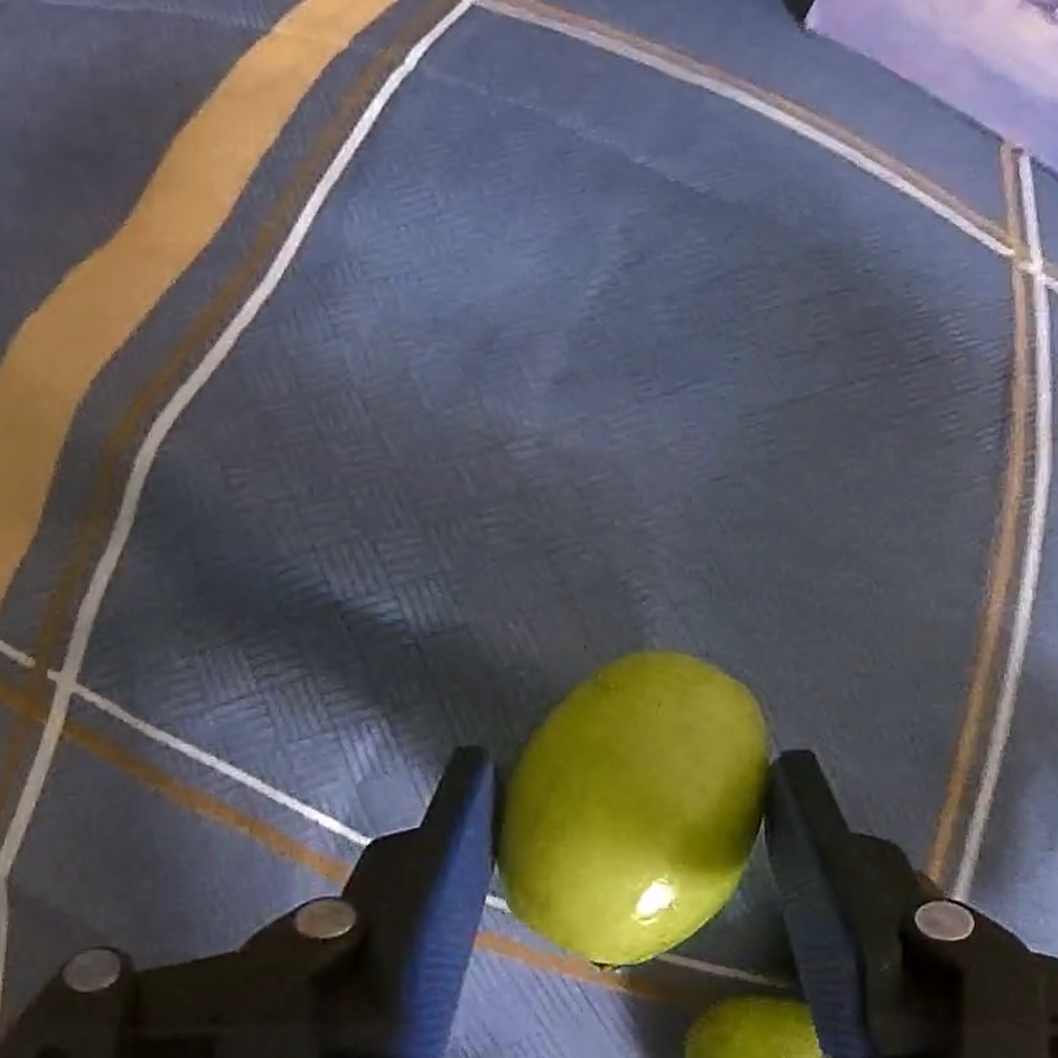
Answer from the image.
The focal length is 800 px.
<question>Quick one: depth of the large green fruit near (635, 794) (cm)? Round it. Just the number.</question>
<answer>10</answer>
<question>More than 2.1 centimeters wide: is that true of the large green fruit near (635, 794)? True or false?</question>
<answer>true</answer>
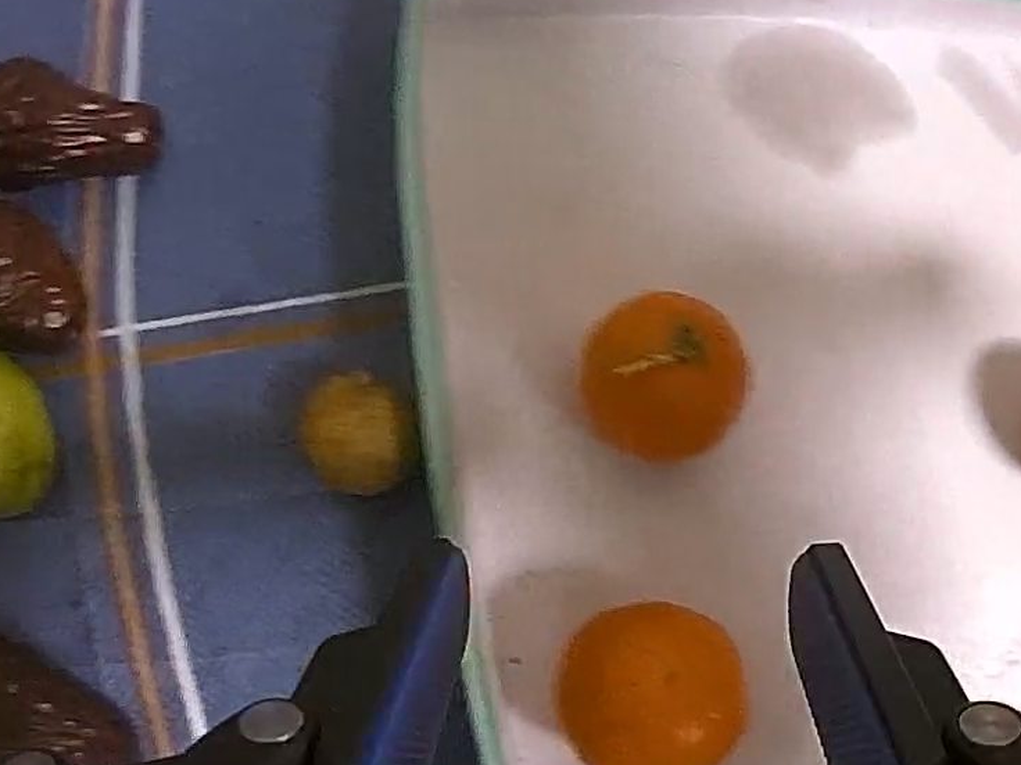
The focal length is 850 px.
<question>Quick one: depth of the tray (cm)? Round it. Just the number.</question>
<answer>23</answer>
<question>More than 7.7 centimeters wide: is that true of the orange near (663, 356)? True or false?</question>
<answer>false</answer>
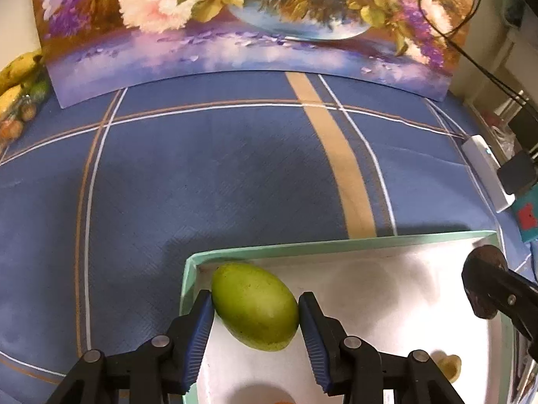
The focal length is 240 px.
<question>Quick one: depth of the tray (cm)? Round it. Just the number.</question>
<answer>15</answer>
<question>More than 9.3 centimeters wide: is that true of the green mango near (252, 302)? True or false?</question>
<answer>false</answer>
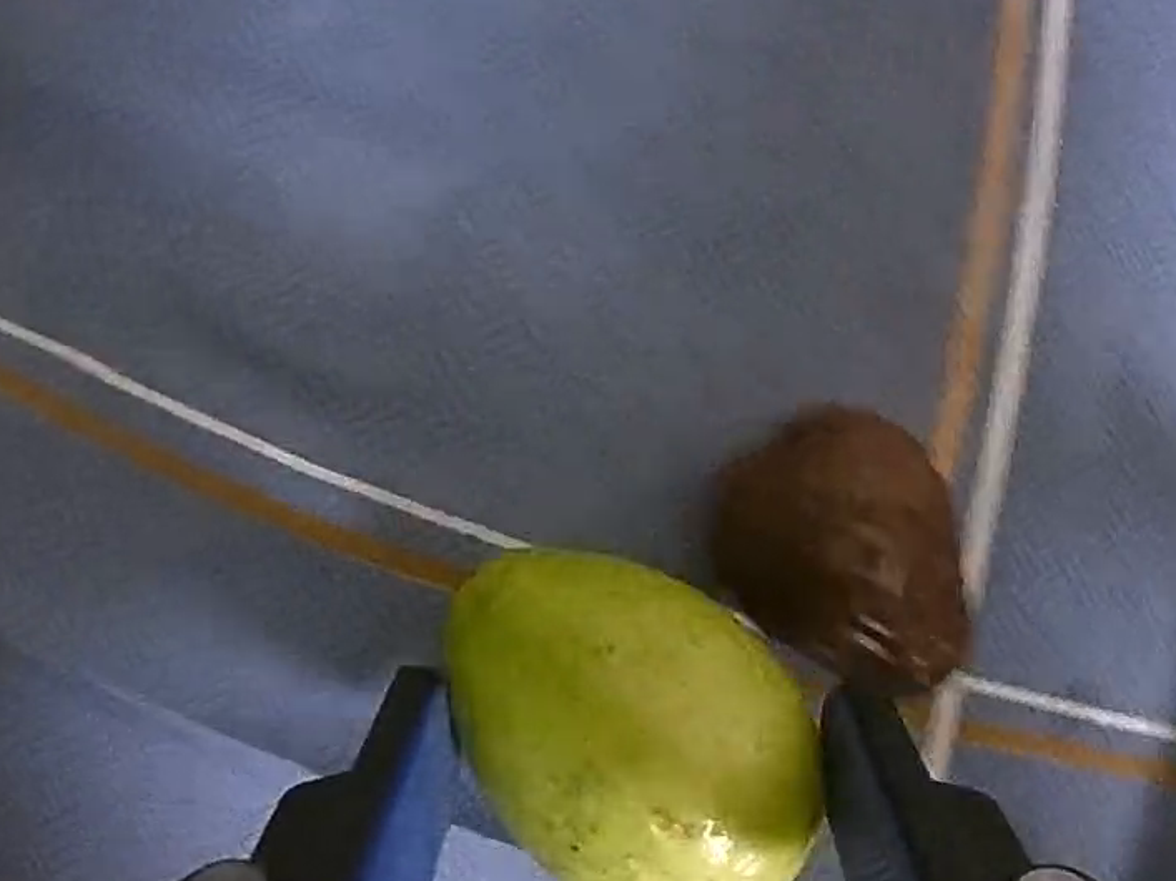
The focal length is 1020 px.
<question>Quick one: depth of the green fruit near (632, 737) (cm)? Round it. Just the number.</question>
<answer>11</answer>
